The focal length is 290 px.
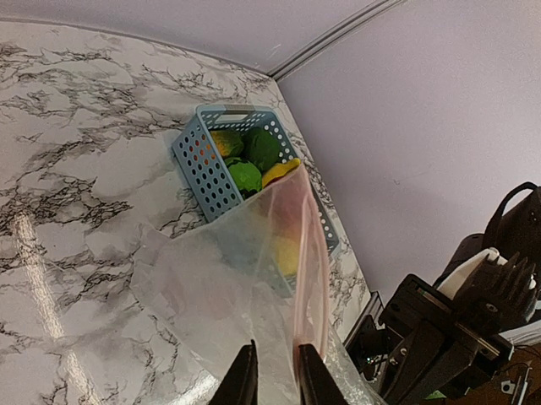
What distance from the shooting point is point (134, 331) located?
264 millimetres

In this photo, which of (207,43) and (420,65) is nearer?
(207,43)

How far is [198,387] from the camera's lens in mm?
288

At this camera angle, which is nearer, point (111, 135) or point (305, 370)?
point (305, 370)

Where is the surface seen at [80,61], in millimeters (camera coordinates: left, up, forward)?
(287, 216, 314)

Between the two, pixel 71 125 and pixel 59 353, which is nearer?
pixel 59 353

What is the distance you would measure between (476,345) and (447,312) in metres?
0.031

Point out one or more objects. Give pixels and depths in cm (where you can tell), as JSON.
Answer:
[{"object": "marble table", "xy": [77, 169], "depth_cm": 27.6}, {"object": "zip-top bag", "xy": [229, 295]}, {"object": "blue basket", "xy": [207, 173], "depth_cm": 37.5}]

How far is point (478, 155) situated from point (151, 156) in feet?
2.348

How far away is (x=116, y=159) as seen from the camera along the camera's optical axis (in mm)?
323

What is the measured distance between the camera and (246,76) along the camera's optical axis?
2.198ft

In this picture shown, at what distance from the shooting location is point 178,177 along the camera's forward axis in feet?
1.300

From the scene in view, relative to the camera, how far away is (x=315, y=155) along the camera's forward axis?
2.695 ft

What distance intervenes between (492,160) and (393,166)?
0.270 m

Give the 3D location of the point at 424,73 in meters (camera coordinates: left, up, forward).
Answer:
(-0.387, 0.349, 0.617)

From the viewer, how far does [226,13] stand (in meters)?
0.494

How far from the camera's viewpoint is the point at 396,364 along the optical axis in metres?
0.165

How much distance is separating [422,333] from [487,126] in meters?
0.657
